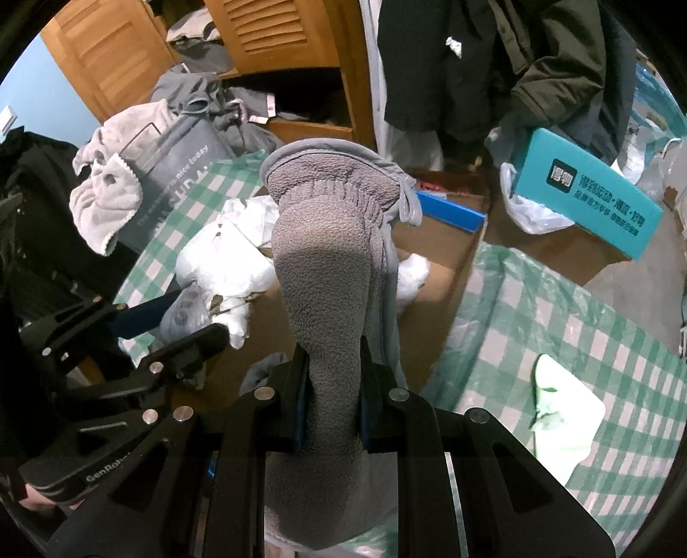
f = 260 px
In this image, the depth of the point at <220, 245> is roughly one hundred forty millimetres.
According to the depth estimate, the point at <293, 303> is one hundred millimetres from the camera.
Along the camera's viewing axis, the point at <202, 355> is one hundred twenty-five millimetres out.
